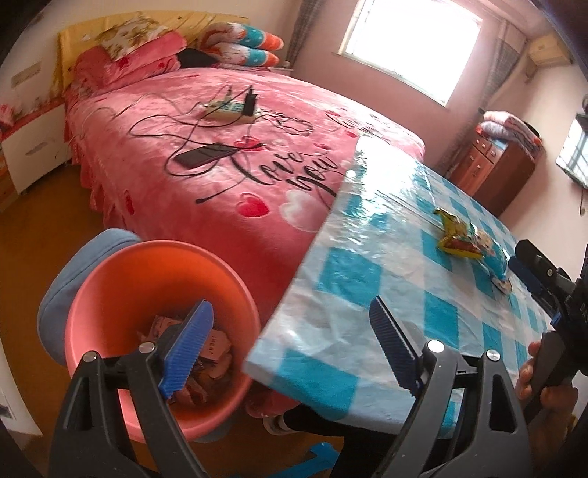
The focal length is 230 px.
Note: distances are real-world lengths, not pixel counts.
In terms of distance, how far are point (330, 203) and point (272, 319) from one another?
1.011 feet

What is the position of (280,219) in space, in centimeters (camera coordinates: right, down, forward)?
(-1.6, -3.2, 34.3)

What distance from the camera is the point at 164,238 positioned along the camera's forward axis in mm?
352

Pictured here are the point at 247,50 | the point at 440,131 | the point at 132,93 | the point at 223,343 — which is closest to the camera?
the point at 223,343

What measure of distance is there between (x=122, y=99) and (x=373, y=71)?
2.553 metres

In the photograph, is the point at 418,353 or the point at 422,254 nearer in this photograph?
the point at 418,353

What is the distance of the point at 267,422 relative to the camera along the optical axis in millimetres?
473

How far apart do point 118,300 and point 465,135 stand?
2.928m

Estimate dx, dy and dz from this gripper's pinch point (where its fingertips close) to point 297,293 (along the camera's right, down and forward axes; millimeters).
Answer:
(6, 8, 48)

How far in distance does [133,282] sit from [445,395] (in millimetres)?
311

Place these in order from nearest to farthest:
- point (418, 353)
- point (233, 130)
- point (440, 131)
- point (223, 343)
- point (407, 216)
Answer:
1. point (418, 353)
2. point (407, 216)
3. point (223, 343)
4. point (233, 130)
5. point (440, 131)

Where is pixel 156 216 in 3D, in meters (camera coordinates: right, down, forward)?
(-0.243, -0.043, 0.356)

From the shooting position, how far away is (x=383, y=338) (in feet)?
0.302

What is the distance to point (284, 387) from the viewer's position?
12.0 cm

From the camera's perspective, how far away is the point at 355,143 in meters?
0.704

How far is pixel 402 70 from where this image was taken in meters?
1.839

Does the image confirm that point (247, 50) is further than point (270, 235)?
Yes

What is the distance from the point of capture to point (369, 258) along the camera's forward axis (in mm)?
213

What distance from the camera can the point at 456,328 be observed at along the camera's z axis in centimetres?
18.0

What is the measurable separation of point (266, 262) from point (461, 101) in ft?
9.101

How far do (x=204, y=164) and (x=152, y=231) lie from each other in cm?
16.7

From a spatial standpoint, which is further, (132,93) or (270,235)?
(132,93)

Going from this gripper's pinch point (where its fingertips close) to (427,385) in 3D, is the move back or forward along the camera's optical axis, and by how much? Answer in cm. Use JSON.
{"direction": "back", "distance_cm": 8.2}

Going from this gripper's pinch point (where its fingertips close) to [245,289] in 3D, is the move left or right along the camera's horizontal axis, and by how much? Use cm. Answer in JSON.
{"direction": "left", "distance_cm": 4.7}

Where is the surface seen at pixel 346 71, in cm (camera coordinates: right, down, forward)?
(68.0, -203.5, 210.8)

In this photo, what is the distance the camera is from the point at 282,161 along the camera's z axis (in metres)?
0.496

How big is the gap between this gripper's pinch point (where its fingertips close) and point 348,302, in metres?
0.064
